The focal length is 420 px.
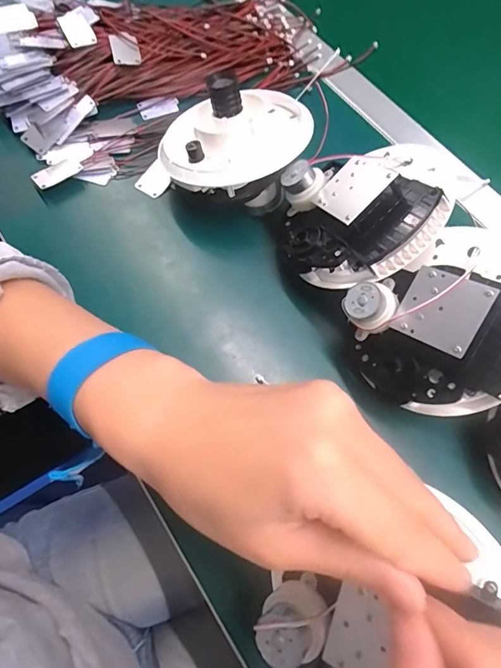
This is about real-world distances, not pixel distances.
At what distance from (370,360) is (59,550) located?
1.006 ft

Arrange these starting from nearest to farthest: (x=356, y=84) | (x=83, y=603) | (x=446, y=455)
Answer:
1. (x=446, y=455)
2. (x=83, y=603)
3. (x=356, y=84)

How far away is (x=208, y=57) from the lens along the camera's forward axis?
1.336ft

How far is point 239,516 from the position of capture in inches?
5.18

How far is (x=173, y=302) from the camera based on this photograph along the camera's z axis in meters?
0.329

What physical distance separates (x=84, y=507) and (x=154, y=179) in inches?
11.99

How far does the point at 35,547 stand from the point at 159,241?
0.932 feet

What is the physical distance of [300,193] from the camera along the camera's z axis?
307 millimetres

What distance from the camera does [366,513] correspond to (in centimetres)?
12.3

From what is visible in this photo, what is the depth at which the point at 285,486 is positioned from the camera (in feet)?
0.400

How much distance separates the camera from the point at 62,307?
0.752 ft

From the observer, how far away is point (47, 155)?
0.371 m

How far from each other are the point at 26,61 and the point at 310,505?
0.444m

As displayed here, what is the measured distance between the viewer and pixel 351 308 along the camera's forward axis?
10.54 inches

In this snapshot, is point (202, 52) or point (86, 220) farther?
point (202, 52)

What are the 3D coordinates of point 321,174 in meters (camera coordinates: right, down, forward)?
(0.053, -0.118, 0.309)

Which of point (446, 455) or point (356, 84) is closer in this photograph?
point (446, 455)

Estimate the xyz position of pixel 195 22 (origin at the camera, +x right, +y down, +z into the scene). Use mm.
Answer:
(-55, -308, 411)

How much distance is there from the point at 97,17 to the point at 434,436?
47.9cm

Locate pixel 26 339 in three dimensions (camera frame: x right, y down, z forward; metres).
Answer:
(-0.118, 0.003, 0.220)

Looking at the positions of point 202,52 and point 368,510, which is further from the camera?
point 202,52

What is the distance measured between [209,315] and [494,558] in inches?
9.24

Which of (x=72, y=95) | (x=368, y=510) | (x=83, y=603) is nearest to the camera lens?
(x=368, y=510)
